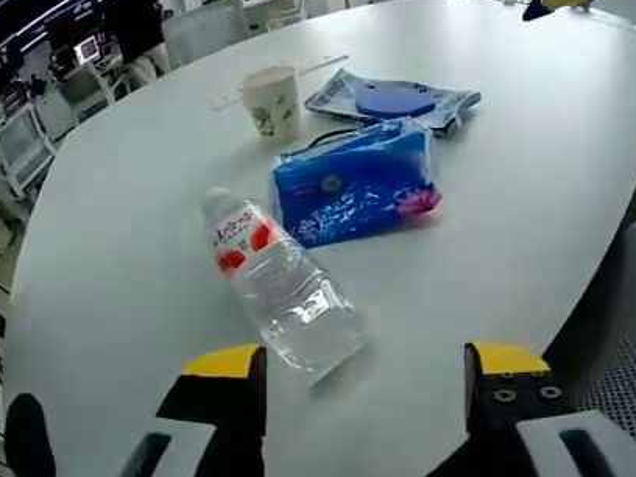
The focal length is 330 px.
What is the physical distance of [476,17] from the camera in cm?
74.0

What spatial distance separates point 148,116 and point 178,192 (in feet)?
1.308

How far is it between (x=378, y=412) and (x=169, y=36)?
1849mm

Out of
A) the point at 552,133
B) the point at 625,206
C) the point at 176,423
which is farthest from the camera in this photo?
the point at 552,133

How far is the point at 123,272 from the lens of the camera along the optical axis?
0.300 m

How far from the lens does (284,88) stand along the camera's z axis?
345 mm

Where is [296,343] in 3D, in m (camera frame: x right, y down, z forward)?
(-0.013, 0.061, 0.185)

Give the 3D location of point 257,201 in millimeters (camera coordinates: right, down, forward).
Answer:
(-60, -36, 325)

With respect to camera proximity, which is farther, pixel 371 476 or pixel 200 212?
pixel 200 212

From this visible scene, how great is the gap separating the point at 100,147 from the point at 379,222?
0.667 metres

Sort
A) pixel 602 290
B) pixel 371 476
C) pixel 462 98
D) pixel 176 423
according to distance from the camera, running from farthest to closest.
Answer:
pixel 462 98
pixel 602 290
pixel 371 476
pixel 176 423

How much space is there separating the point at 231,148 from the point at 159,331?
26.2 cm

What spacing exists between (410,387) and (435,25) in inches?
34.44

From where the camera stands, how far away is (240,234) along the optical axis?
21.0cm

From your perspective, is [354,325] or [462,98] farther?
[462,98]

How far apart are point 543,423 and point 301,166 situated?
24.2 centimetres

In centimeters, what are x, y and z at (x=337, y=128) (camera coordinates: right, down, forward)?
(2.2, -13.5, 38.9)

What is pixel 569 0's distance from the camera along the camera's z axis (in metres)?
0.114

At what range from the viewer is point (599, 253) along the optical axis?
0.185 meters

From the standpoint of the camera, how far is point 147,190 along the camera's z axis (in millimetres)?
398

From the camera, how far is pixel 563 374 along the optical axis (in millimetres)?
144

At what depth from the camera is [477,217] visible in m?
0.244

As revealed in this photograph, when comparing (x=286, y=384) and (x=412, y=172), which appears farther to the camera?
(x=412, y=172)
